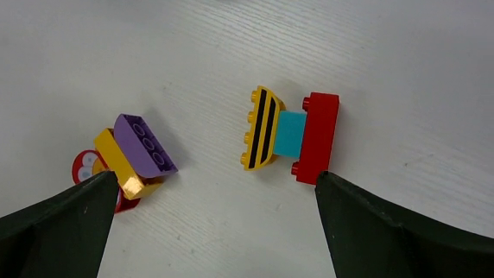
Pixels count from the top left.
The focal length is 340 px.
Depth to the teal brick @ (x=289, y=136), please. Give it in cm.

23.9

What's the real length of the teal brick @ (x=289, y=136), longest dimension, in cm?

3.1

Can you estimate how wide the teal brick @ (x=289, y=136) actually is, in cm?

1.8

